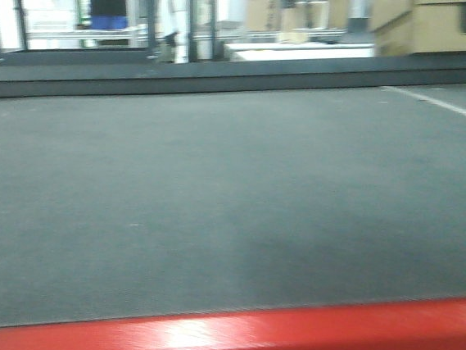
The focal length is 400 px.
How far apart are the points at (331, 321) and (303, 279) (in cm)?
4.5
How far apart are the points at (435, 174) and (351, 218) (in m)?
0.192
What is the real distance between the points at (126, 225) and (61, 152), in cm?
29.1
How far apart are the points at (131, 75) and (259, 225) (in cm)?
80.7
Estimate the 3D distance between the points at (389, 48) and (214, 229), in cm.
108.9
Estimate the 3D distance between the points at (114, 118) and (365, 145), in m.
0.500
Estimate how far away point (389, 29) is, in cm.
121.8
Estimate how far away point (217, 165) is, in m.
0.580
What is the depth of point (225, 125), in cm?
78.5
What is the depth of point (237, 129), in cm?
75.3
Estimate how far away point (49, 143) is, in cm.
69.5
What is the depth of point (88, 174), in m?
0.558
